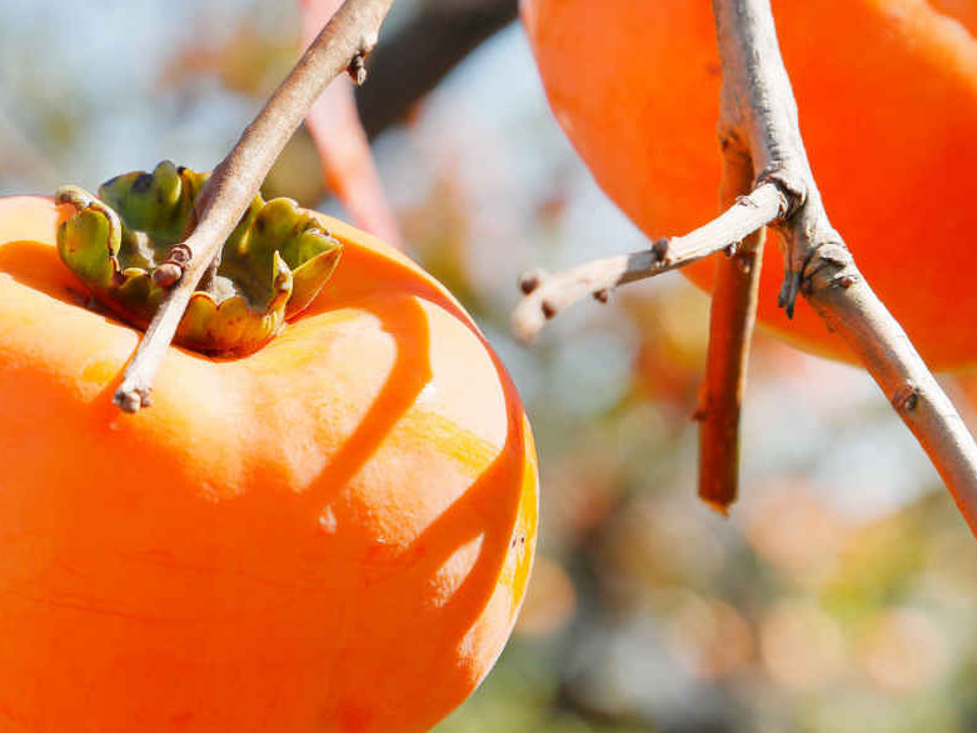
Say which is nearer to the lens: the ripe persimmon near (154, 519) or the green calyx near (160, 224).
ripe persimmon
